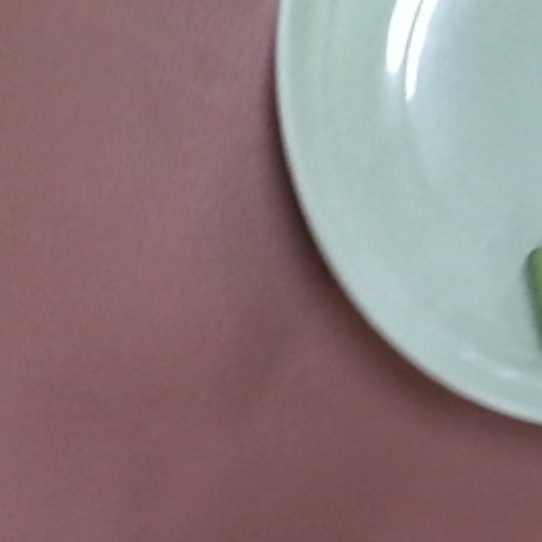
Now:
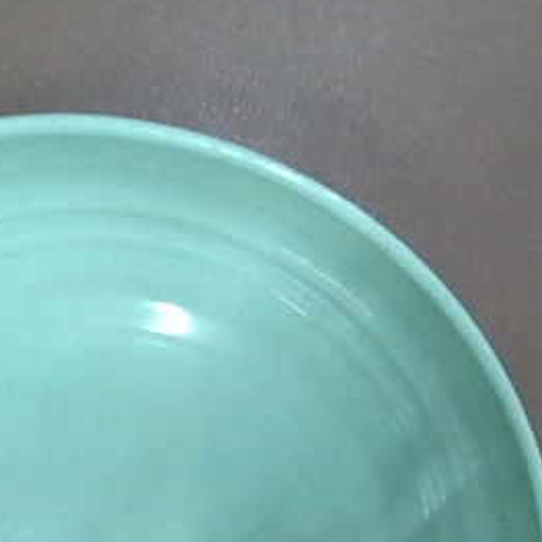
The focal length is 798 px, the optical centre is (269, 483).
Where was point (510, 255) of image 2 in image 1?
out of view
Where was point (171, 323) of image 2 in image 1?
out of view
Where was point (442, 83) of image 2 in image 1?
out of view
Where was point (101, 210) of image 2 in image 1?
out of view
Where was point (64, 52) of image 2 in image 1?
out of view
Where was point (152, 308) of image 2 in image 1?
out of view
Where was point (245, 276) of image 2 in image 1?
out of view
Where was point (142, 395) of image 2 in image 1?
out of view
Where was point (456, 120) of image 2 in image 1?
out of view
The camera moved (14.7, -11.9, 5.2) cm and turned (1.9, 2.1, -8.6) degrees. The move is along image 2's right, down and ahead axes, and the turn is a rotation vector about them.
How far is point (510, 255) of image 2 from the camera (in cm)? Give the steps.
Match in image 1: out of view, so can't triangulate
Estimated depth ≈ 17.7 cm
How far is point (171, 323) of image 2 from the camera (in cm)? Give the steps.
Match in image 1: out of view, so can't triangulate
Estimated depth ≈ 17.4 cm
